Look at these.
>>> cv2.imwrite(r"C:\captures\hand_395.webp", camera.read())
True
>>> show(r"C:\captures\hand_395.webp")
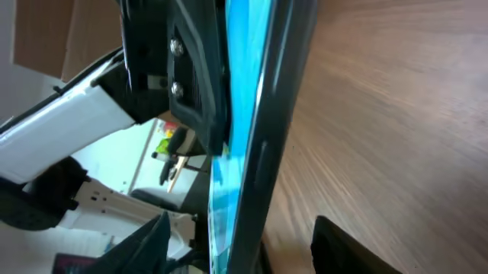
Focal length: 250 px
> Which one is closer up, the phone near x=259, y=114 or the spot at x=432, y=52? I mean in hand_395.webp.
the phone near x=259, y=114
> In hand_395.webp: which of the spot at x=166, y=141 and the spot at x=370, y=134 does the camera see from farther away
the spot at x=166, y=141
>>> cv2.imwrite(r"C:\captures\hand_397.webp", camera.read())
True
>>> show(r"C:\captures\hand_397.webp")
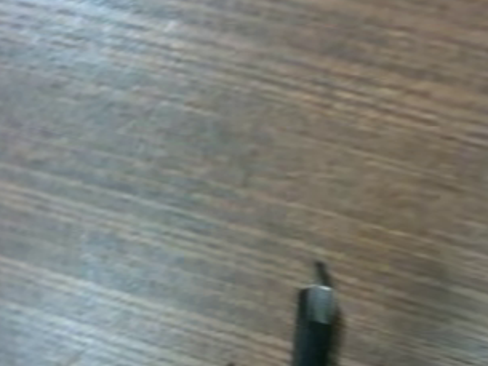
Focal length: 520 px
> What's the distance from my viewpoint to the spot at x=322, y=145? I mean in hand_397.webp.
~0.108m
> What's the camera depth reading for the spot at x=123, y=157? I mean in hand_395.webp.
~2.742m
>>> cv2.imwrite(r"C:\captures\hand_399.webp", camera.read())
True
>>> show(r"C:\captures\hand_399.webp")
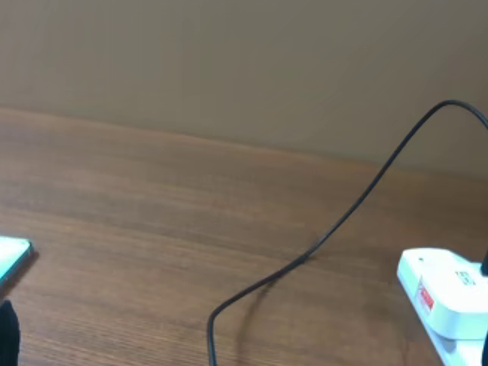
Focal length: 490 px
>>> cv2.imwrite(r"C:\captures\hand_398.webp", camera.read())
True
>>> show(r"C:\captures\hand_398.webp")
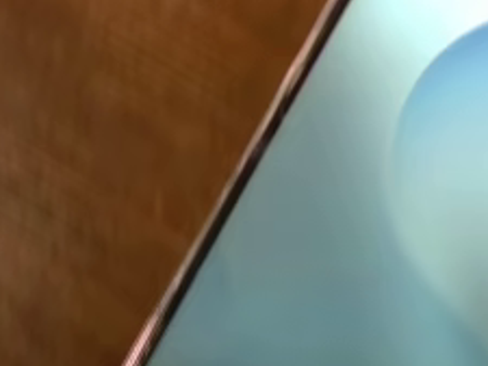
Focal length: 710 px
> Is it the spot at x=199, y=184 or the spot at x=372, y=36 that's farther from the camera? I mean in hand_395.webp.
the spot at x=199, y=184
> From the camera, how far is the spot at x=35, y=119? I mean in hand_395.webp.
~0.244m
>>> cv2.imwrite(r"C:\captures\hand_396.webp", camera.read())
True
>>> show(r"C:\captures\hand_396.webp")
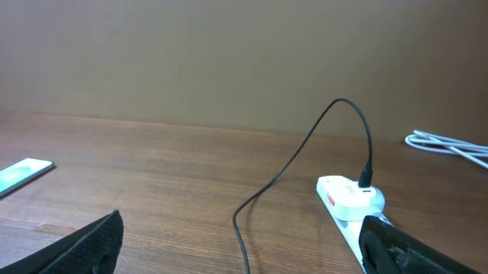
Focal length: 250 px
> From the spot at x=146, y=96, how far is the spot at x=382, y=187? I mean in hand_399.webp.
~0.327m
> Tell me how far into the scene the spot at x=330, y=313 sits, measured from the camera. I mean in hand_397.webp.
~0.117m
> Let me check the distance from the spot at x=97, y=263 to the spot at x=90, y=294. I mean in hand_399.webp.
~0.037m
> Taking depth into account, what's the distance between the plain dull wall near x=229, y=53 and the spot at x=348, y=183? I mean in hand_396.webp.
~0.389m
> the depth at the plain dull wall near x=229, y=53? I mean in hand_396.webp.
~0.572m
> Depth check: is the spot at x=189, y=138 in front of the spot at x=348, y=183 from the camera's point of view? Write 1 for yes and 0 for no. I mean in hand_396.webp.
0
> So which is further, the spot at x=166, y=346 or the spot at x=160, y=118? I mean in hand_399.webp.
the spot at x=160, y=118
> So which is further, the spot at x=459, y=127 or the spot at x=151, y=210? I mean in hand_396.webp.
the spot at x=459, y=127
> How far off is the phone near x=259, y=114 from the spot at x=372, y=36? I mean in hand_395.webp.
~0.449m
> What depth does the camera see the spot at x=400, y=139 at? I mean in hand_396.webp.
~0.600m
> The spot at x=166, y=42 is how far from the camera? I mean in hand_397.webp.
~0.112m
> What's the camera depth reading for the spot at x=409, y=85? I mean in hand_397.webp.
~0.101m
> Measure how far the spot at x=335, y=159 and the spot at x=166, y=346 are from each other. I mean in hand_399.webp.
~0.361m
